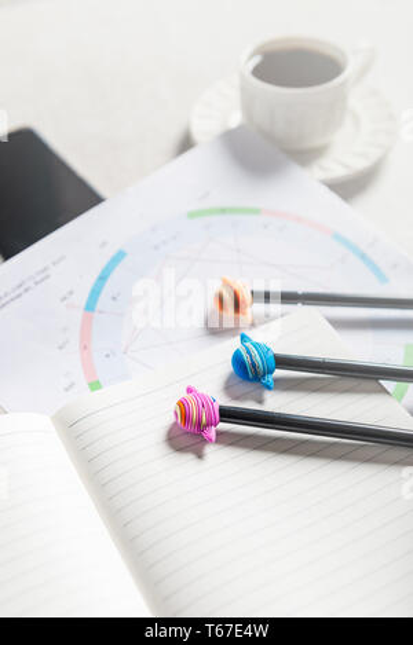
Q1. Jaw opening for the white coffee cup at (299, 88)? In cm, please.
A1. 8.3

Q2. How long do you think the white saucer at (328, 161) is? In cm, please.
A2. 15.0

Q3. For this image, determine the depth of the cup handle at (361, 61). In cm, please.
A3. 81.4

